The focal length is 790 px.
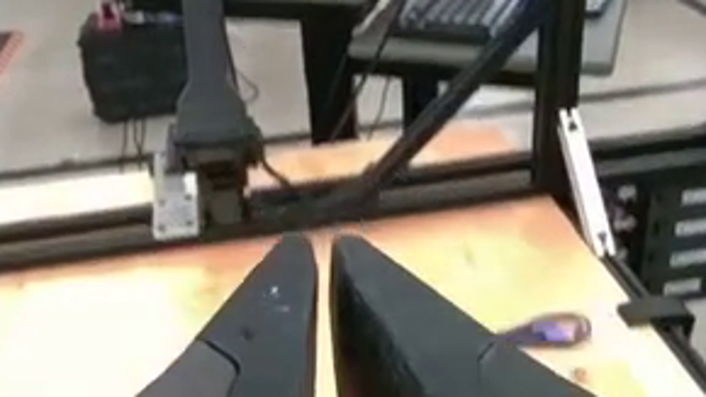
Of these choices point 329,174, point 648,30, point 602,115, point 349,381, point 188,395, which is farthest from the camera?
point 648,30

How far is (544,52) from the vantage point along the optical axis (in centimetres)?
82.8

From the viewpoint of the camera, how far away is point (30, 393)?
68.3 cm

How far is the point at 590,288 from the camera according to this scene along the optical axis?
78.5cm

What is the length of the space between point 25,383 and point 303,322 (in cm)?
69.9

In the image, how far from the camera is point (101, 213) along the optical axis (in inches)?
35.02

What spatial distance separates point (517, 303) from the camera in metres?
0.77

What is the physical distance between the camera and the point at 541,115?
87.0 centimetres

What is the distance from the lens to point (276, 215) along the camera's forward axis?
0.87 metres

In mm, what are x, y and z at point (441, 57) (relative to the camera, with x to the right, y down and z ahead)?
(116, -191, 1076)

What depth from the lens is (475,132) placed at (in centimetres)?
102.3

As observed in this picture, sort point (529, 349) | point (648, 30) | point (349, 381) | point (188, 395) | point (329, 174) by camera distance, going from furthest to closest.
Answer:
point (648, 30) → point (329, 174) → point (529, 349) → point (349, 381) → point (188, 395)

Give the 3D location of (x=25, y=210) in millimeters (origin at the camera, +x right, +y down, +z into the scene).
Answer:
(-391, 16, 905)

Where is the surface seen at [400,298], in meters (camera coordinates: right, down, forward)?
(0.005, 0.010, 0.086)

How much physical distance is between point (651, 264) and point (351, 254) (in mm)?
953

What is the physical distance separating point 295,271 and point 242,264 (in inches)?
29.42

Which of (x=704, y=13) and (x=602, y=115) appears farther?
(x=704, y=13)

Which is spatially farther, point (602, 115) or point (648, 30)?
point (648, 30)

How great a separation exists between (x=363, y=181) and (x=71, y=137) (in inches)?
87.26

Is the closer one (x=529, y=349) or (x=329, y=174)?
(x=529, y=349)

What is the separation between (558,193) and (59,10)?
3.76m

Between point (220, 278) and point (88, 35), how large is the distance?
2226mm

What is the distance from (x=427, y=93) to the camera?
1.14 metres
